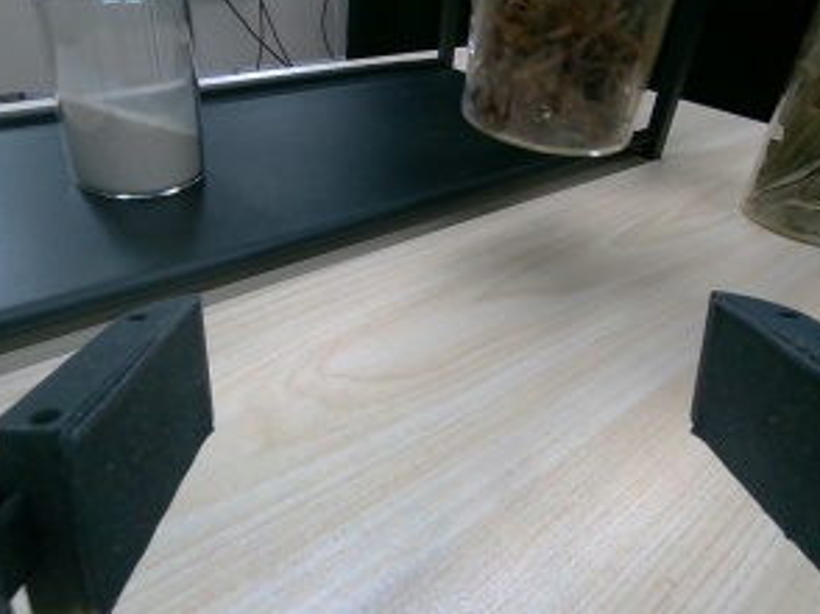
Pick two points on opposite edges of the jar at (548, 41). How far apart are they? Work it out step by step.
Actual span ≈ 6.2 cm
Endpoints: (472, 33), (657, 54)
Span in the image = √((657 - 472)² + (54 - 33)²) = 186 px
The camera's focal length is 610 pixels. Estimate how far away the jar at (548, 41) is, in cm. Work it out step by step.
Depth = focal length × actual span / span in the image = 610 × 6.2 / 186 = 20.3 cm
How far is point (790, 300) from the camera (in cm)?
24.7
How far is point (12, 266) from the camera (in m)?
0.214
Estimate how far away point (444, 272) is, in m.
0.246
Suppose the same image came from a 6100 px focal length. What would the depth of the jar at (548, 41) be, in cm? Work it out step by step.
Depth = focal length × actual span / span in the image = 6100 × 6.2 / 186 = 203.3 cm
